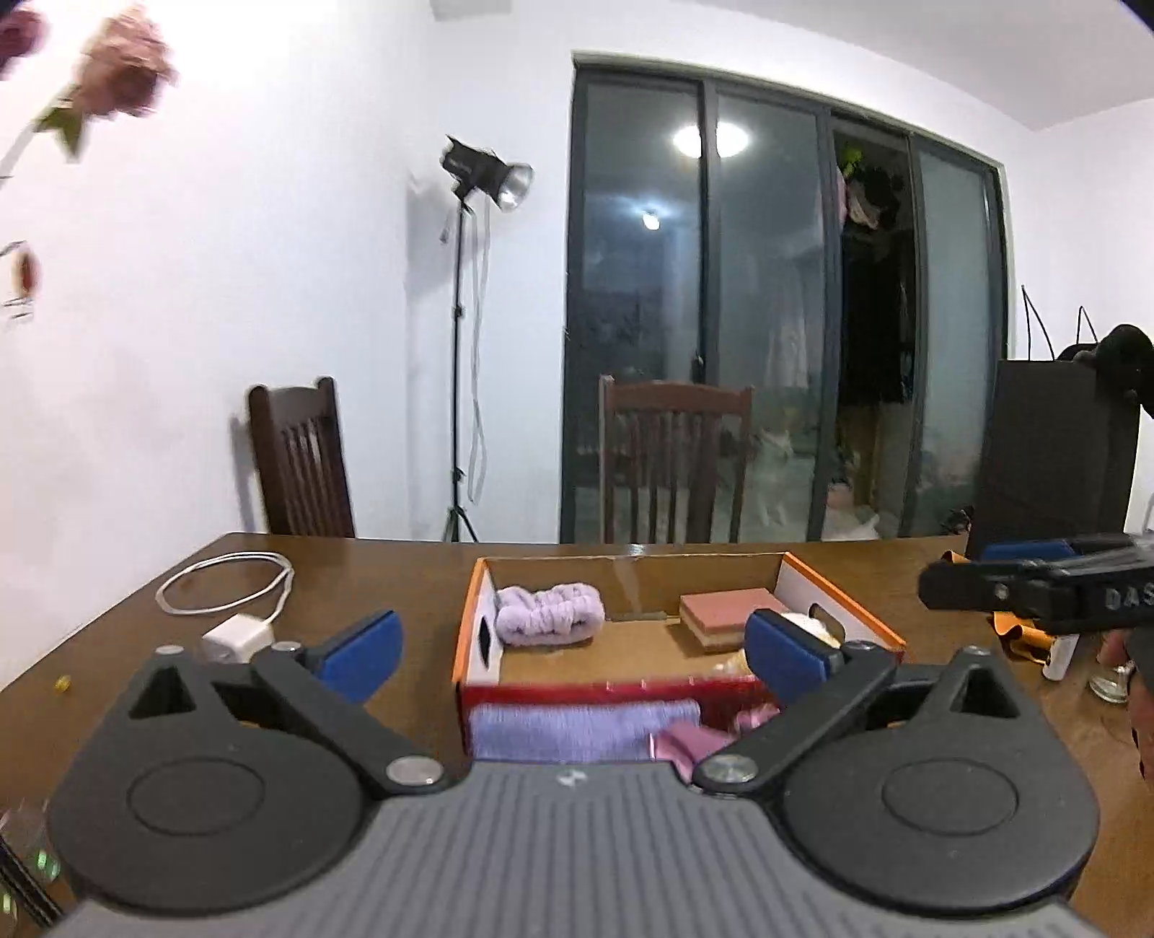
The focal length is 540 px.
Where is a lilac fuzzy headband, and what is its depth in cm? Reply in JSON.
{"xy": [549, 612], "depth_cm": 48.4}
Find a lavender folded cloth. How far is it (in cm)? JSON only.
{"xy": [578, 729], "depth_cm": 29.6}
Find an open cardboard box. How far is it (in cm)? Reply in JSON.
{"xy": [472, 636], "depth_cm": 38.6}
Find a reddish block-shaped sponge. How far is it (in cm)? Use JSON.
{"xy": [725, 610], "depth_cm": 50.0}
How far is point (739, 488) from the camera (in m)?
1.390
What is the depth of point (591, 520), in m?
2.292
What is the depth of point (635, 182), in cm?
199.1
